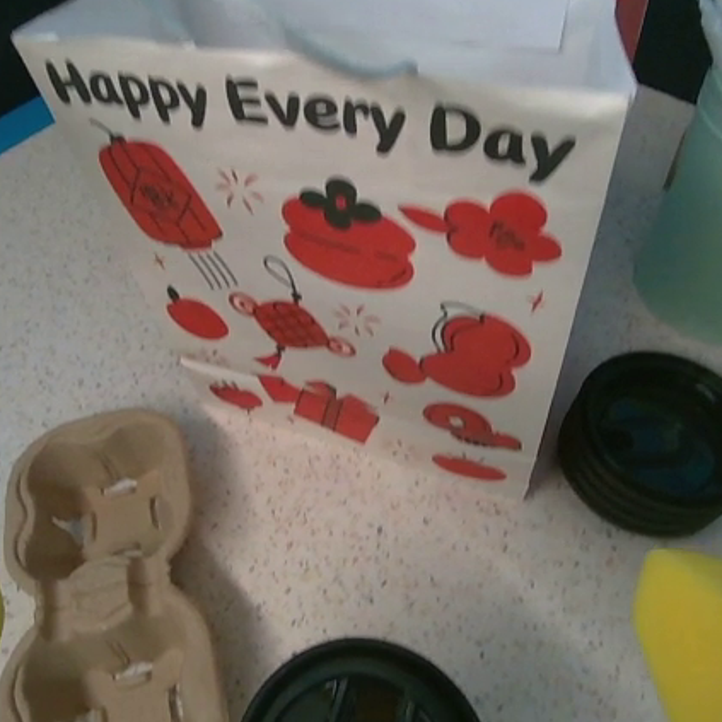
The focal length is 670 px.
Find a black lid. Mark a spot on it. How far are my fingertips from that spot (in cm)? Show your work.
Where the fingertips would meet: pixel (314, 584), depth ≈ 9.3 cm
Black lid: pixel (661, 439), depth ≈ 34.6 cm
Forward = object depth - fingertip depth = 34.6 - 9.3 = 25.3 cm
Right of the fingertips ≈ 18.5 cm
Down from the fingertips ≈ 1.9 cm
Total distance = sqrt(forward^2 + right^2 + down^2) = sqrt(25.3^2 + 18.5^2 + 1.9^2) = 31.4 cm
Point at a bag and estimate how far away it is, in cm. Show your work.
Position in the image: (349, 159)
Edge pixels: (23, 57), (600, 210)
Span in the image = sqrt((600 - 23)^2 + (210 - 57)^2) = 597 px
Real span ≈ 20.7 cm
Distance from the camera = focal length * real span / span in the image = 670 * 20.7 / 597 = 23.2 cm
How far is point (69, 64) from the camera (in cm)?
24.0
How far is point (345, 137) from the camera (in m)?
0.220
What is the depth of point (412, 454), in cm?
38.3
